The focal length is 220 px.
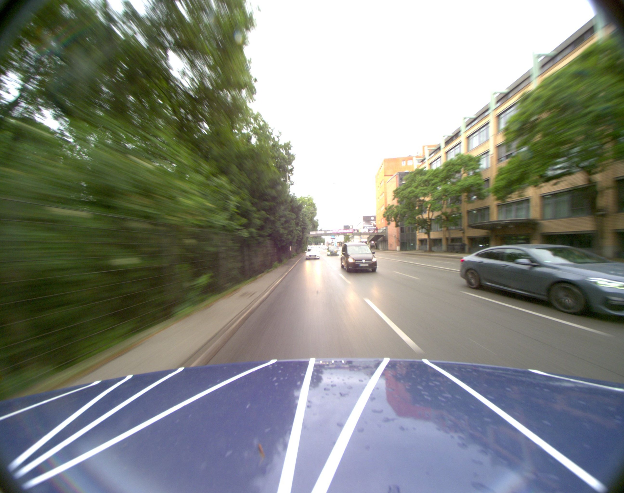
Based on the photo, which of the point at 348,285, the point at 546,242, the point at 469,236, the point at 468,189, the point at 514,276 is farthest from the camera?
the point at 469,236

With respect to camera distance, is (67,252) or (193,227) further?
(193,227)

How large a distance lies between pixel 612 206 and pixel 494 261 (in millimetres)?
23220

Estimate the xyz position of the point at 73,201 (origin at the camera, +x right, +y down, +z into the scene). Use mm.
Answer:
(-4069, -799, 3712)

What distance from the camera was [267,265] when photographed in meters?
13.3

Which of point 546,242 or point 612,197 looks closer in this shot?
point 612,197

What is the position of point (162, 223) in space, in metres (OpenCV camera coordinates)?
(-3.13, -0.52, 4.55)

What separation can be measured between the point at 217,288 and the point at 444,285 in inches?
341

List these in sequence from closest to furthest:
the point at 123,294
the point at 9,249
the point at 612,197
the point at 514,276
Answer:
the point at 9,249, the point at 123,294, the point at 514,276, the point at 612,197

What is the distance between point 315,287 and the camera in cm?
902

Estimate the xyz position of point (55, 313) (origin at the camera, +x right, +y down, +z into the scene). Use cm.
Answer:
(-375, 93, 319)

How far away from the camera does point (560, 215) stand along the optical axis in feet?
74.4

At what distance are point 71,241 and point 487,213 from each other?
135ft

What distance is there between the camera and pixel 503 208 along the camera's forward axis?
29668 mm

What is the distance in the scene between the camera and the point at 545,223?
23577 millimetres

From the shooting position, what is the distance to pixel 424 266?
15508 millimetres

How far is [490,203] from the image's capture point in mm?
31266

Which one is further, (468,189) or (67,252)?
(468,189)

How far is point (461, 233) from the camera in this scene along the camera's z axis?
37740mm

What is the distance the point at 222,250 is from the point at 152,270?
3.03 metres

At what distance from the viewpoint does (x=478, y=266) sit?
272 inches

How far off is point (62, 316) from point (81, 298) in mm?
327

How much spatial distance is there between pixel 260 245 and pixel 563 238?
33.6 meters
